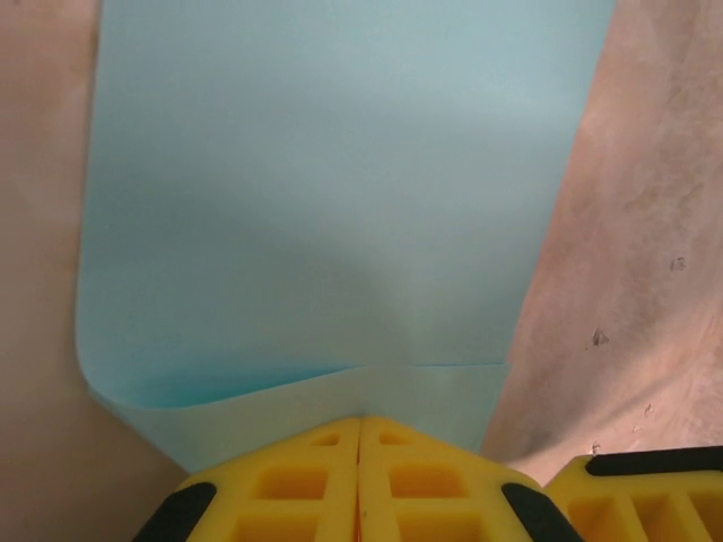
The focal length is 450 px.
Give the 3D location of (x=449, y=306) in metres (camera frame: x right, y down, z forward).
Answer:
(0.021, 0.007, 0.099)

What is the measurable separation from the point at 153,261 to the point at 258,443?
0.04 metres

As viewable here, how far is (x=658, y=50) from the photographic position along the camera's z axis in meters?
0.12

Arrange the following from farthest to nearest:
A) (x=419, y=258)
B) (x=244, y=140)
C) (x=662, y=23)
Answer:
(x=662, y=23), (x=419, y=258), (x=244, y=140)

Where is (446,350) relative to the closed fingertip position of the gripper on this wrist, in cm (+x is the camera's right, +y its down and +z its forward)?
(2.0, -1.7, 0.9)

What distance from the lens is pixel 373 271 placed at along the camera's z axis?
8.3 cm

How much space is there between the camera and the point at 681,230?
164 millimetres

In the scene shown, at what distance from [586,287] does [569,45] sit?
0.226 ft

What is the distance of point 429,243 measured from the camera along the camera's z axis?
0.294 ft

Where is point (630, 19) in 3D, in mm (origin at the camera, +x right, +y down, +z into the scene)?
(69, -64, 109)

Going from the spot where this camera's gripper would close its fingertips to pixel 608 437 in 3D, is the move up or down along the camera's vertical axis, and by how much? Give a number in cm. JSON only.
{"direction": "down", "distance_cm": 3.2}

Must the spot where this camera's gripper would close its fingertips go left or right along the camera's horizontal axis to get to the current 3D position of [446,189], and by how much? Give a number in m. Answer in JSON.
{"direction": "right", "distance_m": 0.018}

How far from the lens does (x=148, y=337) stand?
2.47 inches

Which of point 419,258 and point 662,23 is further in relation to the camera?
point 662,23

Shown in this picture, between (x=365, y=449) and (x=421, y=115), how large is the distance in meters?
0.06

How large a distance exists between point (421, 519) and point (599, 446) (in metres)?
0.15

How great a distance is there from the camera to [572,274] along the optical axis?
12.7 cm

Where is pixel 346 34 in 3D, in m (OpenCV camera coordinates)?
(-0.001, -0.037, 0.068)

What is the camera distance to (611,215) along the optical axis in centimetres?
13.0

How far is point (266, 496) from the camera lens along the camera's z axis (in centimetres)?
7.0

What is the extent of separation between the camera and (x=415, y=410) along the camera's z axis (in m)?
0.10

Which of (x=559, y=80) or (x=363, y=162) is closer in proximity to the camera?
(x=363, y=162)

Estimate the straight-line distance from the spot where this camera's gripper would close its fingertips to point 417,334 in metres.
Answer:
0.03

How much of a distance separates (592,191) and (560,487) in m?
0.08

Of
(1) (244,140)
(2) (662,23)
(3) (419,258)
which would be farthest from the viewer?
(2) (662,23)

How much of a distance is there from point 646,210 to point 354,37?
4.77 inches
